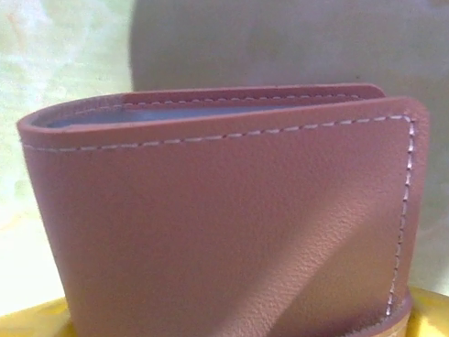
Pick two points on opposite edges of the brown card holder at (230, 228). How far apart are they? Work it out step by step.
Actual size ~ 6.4 cm
Edges: (48, 234), (414, 234)
Size in pixels = 414 - 48 = 366 px
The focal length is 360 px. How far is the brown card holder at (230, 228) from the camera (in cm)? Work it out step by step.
Depth = focal length * actual size / size in pixels = 360 * 6.4 / 366 = 6.3 cm
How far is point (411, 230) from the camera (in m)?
0.065
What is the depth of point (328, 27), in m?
0.077
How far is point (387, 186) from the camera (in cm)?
6.1
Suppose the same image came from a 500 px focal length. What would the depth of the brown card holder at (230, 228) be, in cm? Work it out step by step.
Depth = focal length * actual size / size in pixels = 500 * 6.4 / 366 = 8.7 cm
